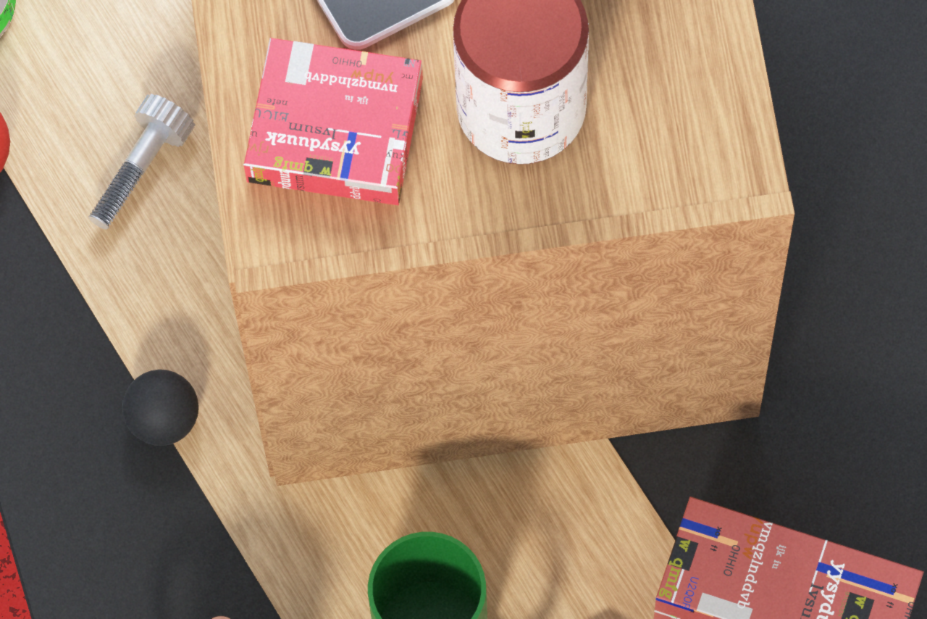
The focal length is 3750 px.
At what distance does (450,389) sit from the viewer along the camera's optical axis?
2.312m

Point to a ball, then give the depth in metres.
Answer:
(160, 407), 2.408 metres

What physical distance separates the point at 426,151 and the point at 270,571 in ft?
1.303

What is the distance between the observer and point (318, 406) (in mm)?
2305

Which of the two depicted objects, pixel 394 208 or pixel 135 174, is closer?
pixel 394 208

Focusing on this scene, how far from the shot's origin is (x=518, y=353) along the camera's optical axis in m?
2.269

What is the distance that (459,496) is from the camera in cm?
243.4

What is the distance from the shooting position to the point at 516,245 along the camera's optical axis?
2114 mm

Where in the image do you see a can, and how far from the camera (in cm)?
[521, 75], 203.1 cm

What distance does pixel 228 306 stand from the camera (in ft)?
8.147

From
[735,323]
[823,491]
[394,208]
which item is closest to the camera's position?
[394,208]

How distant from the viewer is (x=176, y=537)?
7.972 feet

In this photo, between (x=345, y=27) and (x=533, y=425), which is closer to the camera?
(x=345, y=27)

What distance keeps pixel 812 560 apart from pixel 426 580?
25.8 cm

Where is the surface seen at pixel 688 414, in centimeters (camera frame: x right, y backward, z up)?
(14.5, -242.6, -6.8)

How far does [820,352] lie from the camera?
8.093 feet

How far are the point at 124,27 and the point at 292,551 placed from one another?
0.391m

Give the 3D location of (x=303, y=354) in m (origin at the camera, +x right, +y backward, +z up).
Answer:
(-0.095, -2.215, -0.026)

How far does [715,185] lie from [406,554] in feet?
1.175
